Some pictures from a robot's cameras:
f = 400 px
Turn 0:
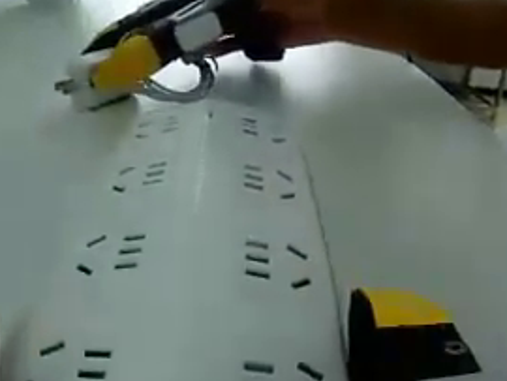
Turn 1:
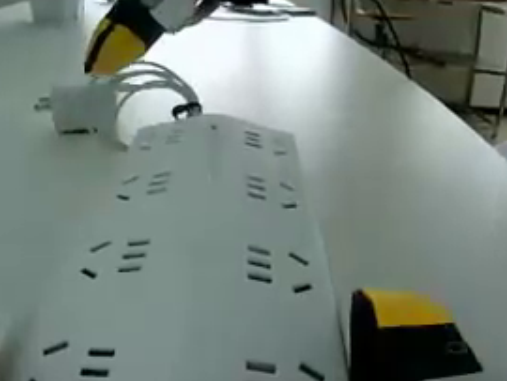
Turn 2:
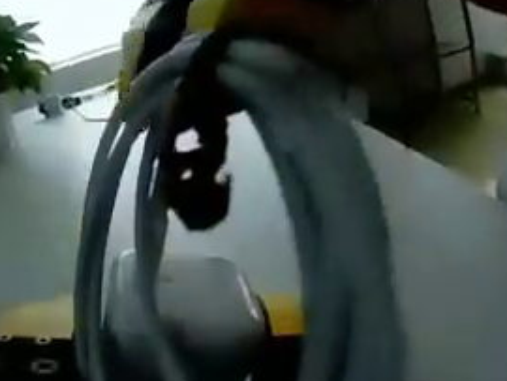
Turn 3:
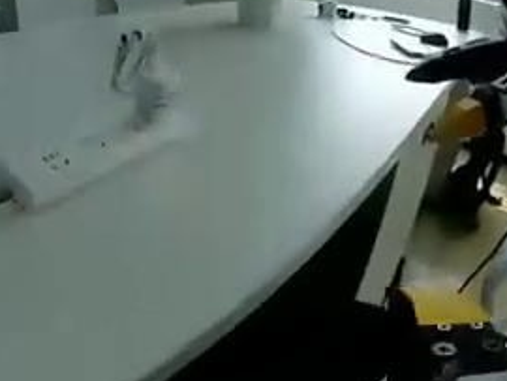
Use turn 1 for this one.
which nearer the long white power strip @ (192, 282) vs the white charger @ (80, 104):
The long white power strip
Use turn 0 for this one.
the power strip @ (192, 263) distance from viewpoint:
12 centimeters
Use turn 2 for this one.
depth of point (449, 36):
240 centimeters
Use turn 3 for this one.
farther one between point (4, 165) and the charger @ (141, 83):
The charger @ (141, 83)
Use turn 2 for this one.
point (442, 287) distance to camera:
17 centimeters
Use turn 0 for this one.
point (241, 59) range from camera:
39 centimeters
